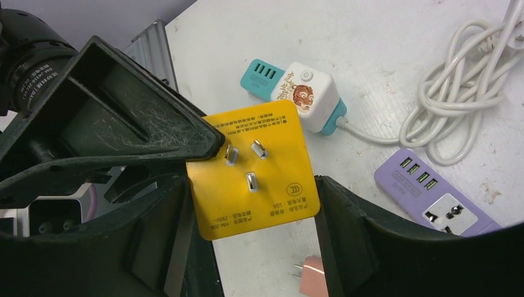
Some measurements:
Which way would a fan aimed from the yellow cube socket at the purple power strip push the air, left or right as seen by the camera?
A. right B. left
A
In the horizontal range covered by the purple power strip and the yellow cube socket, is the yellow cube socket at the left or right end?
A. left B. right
A
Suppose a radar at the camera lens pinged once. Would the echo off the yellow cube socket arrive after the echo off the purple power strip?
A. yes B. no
B
